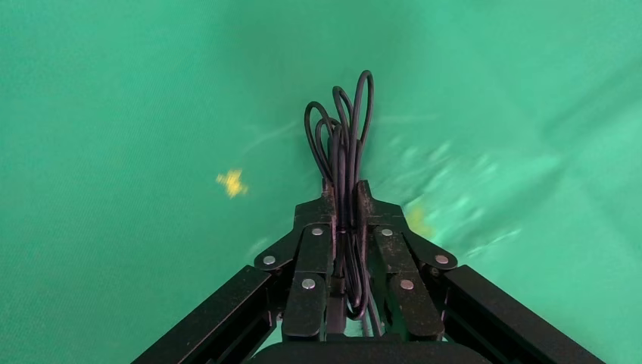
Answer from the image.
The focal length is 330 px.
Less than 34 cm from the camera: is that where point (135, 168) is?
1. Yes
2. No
1. Yes
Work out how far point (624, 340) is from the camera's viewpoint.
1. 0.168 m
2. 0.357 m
1. 0.168 m
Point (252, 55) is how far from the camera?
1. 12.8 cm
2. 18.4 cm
2. 18.4 cm
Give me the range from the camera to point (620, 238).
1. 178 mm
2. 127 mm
1. 178 mm
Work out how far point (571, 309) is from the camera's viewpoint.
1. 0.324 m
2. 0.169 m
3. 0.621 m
2. 0.169 m
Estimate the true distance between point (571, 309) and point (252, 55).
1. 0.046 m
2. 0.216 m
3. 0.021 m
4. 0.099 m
2. 0.216 m
